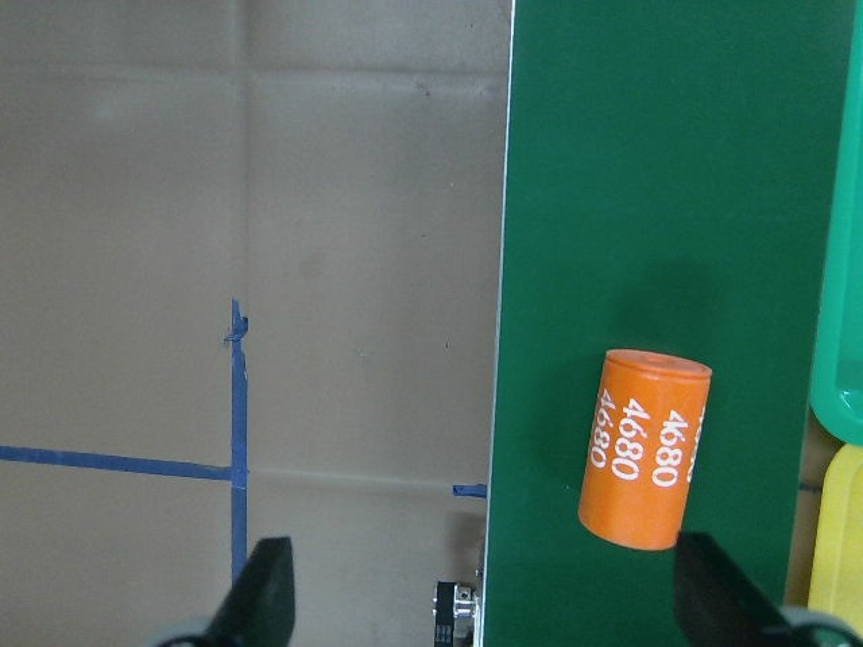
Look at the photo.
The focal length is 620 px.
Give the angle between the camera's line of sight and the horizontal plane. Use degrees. 80
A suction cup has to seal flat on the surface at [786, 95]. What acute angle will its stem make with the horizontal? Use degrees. 89
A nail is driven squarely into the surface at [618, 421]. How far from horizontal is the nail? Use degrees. 45
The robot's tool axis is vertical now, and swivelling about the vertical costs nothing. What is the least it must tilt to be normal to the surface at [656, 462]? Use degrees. 0
